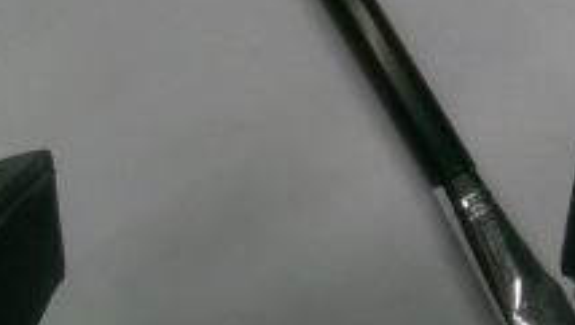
What's the distance to the brush at (436, 165) from the camera position in inches? Just the number.

5.6

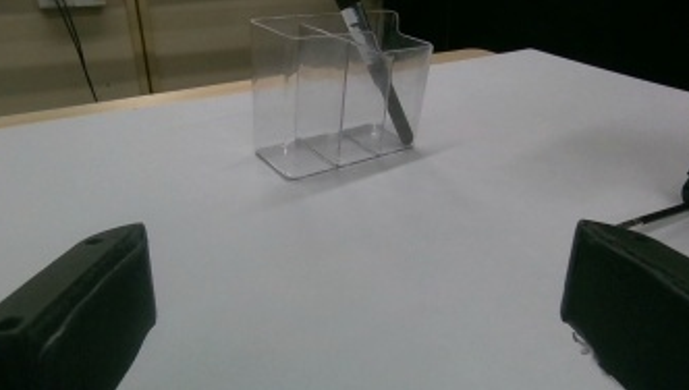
What's the distance to point (654, 206) from the camera position in inches? Just the number.

13.3

